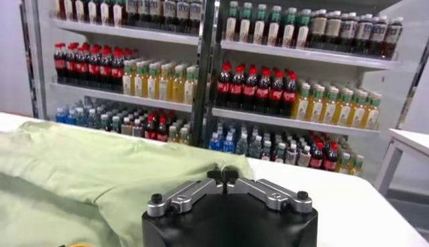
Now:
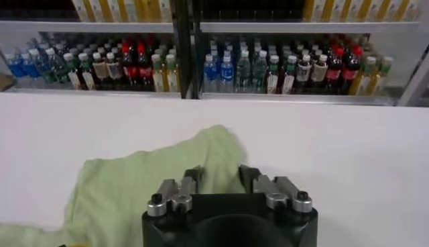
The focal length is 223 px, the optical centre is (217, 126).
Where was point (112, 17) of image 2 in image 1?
[147, 94]
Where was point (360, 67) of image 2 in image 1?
[338, 160]
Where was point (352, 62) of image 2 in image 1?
[331, 155]
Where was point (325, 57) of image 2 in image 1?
[308, 147]
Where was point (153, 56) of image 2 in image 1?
[170, 127]
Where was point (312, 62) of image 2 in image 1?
[298, 150]
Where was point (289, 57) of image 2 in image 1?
[280, 144]
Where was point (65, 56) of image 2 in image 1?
[102, 116]
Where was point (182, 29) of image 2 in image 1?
[198, 111]
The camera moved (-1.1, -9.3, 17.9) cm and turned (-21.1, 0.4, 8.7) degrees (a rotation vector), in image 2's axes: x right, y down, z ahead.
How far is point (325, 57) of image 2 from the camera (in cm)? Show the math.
Same point in image 1: (308, 147)
Lens distortion: small
Without the rotation = (308, 147) rotated by (21.1, -0.4, -8.7) degrees = (306, 49)
Parallax in x = 306 - 325 = -19 px
Pixels from centre = 306 - 217 = 89 px
Depth = (focal length * move right - pixels from centre * move ahead) / parallax = (223 * (-1.1) - 89 * 17.9) / (-19) = (-245.3 - 1593.1) / (-19) = -1838.4 / (-19) = 96.8 cm
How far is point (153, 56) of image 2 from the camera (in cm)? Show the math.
Same point in image 1: (170, 127)
Lens distortion: small
Without the rotation = (170, 127) rotated by (21.1, -0.4, -8.7) degrees = (160, 49)
Parallax in x = 160 - 153 = 7 px, too small to triangulate
Estimated depth ≈ 104.4 cm
